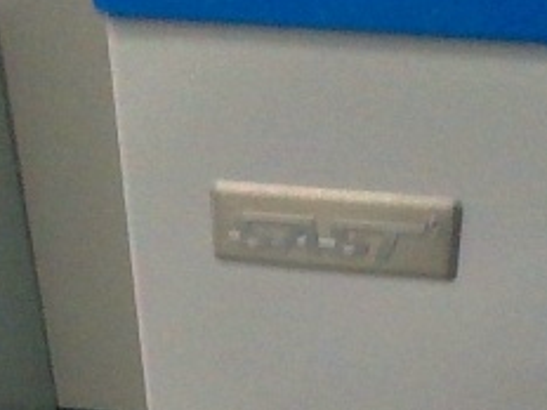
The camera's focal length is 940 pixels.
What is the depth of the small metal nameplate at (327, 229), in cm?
28.0
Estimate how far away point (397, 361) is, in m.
0.297
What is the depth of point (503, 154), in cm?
25.7
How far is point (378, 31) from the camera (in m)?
0.247
